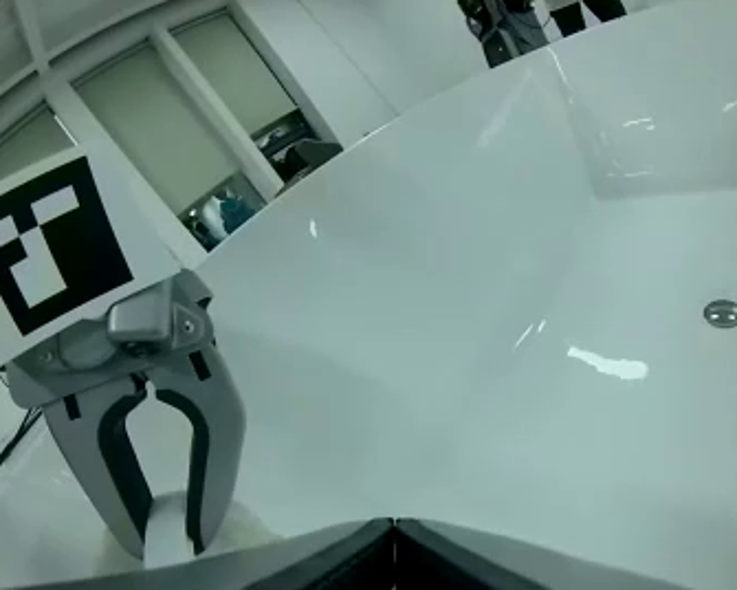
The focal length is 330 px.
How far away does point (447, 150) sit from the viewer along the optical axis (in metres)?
0.595

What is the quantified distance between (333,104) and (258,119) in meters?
0.732

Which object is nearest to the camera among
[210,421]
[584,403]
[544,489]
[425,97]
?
[210,421]

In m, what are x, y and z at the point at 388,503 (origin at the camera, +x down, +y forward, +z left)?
(0.308, 0.435, -0.025)

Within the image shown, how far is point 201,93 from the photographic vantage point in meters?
2.575

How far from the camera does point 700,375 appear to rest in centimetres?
32.2

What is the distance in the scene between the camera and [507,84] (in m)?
0.725

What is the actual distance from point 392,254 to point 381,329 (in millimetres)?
116

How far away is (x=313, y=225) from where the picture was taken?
0.460 m

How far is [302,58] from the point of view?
302.5 centimetres

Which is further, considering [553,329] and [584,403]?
[553,329]

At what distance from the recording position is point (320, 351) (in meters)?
0.439

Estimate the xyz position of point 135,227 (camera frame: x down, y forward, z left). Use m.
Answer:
(-0.030, 0.124, 0.094)

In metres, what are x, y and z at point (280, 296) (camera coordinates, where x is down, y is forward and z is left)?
(0.000, 0.427, 0.113)

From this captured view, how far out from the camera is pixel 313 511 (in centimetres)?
40.1

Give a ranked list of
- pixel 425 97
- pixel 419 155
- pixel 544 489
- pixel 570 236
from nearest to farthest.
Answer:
pixel 544 489, pixel 419 155, pixel 570 236, pixel 425 97

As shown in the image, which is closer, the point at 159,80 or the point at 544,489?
the point at 544,489

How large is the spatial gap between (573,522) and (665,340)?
0.321 meters

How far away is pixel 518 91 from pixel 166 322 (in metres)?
0.917

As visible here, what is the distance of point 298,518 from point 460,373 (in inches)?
13.38

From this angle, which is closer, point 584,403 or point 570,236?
point 584,403

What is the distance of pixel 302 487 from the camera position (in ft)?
1.325

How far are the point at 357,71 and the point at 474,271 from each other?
3607mm
